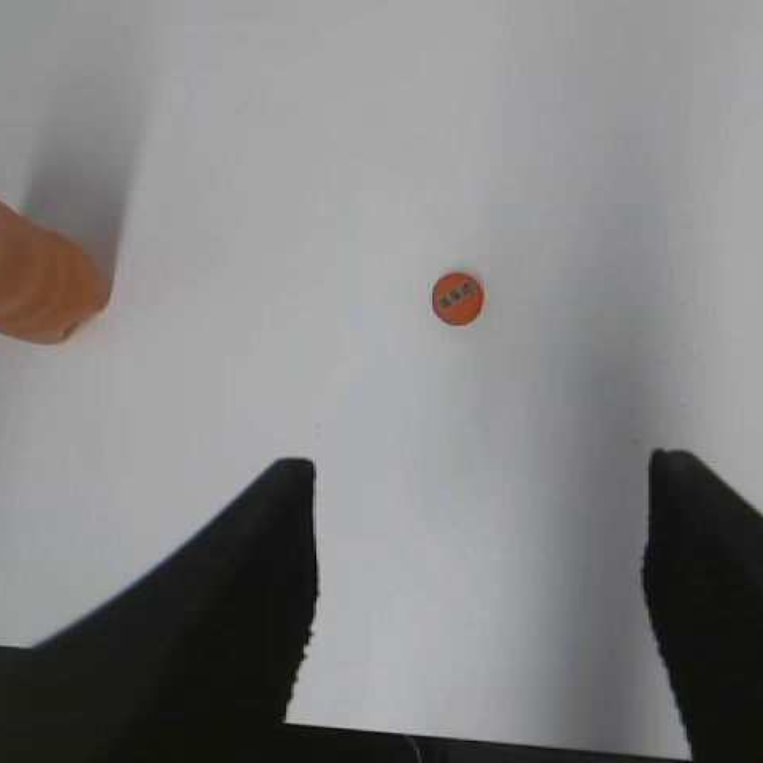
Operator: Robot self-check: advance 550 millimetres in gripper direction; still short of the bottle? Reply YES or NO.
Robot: NO
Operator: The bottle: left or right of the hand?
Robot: left
